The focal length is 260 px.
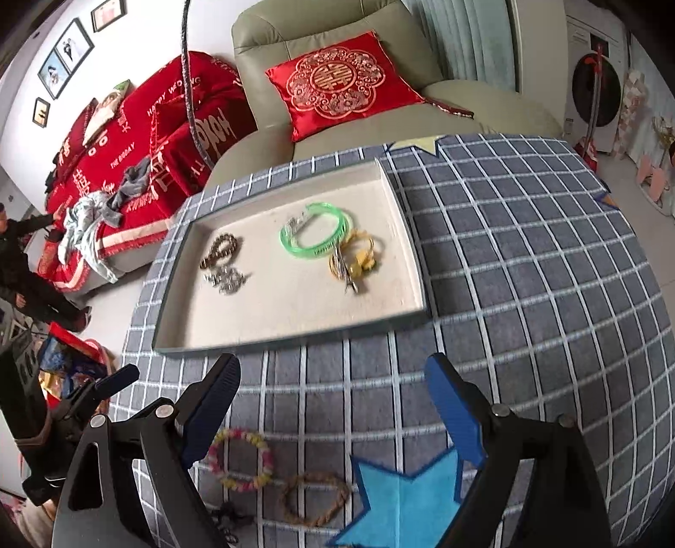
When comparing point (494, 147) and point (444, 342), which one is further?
point (494, 147)

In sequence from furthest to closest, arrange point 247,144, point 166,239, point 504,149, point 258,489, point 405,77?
point 405,77 > point 247,144 > point 166,239 > point 504,149 > point 258,489

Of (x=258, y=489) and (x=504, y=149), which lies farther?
(x=504, y=149)

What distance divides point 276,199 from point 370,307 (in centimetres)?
20.5

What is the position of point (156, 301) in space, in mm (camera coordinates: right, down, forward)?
(-279, 39, 335)

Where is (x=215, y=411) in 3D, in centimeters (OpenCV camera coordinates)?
(-4.5, 5.0, 7.9)

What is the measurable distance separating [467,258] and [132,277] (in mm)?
1958

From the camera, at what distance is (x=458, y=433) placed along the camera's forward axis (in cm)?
7.0

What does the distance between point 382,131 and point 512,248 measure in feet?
1.62

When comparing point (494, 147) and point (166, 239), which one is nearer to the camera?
point (494, 147)

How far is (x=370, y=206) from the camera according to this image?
0.30m

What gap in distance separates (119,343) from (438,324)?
170.6 centimetres

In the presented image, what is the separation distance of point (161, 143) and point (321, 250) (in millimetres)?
993

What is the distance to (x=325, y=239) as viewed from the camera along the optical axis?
0.947ft

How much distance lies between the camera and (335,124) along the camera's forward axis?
2.212 ft

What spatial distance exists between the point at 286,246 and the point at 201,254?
158 millimetres

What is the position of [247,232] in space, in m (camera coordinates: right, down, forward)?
(-0.122, -0.058, 0.340)

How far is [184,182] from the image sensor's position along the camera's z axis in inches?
29.47

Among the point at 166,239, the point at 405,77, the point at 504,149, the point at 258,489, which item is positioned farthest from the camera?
the point at 405,77

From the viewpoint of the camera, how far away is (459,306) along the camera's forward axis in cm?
20.8

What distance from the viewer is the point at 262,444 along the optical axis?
181mm

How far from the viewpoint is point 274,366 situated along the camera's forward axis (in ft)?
0.74

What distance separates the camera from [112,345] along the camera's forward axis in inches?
45.00
